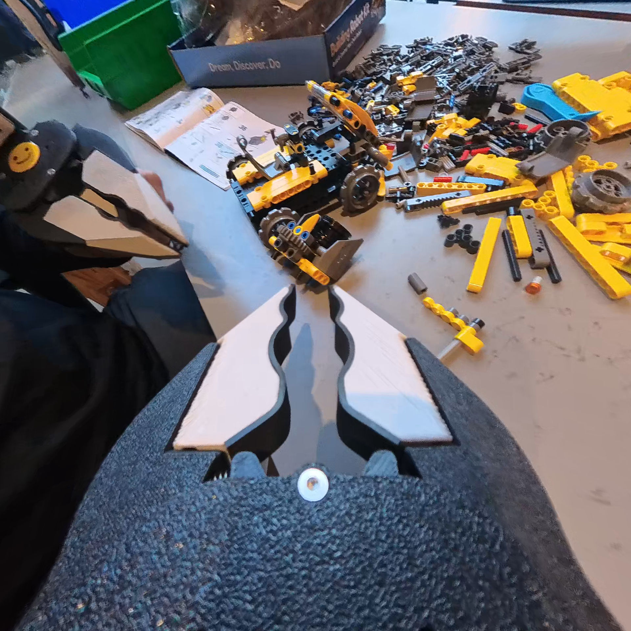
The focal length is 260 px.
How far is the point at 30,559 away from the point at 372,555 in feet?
0.93

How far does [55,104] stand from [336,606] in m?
5.35

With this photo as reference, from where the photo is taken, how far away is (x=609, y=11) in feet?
1.08

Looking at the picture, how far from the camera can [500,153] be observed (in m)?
0.24

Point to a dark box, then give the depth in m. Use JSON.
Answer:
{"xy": [256, 63], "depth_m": 0.423}

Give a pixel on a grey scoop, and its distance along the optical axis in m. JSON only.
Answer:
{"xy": [339, 260], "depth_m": 0.205}

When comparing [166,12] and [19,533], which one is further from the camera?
[166,12]

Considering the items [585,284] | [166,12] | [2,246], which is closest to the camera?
[585,284]

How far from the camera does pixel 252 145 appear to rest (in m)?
0.36

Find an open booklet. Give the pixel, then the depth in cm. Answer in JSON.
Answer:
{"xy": [201, 133], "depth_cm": 38.6}

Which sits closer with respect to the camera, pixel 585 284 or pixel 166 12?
pixel 585 284

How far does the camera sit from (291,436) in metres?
0.17

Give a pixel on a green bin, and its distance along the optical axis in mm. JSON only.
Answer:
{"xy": [126, 54], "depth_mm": 482}

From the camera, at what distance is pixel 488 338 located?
0.562 feet

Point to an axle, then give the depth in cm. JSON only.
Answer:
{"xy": [451, 348], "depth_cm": 16.7}

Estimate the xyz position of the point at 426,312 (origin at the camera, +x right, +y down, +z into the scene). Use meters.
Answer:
(0.079, -0.002, 0.190)

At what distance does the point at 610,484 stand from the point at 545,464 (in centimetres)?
2.5

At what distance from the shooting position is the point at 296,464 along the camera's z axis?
16.0cm

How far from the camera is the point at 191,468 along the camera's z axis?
0.06 meters

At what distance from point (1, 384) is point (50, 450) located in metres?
0.06

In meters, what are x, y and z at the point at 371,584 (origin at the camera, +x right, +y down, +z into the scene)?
(0.008, 0.041, 0.040)

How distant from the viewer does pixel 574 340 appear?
0.16 m
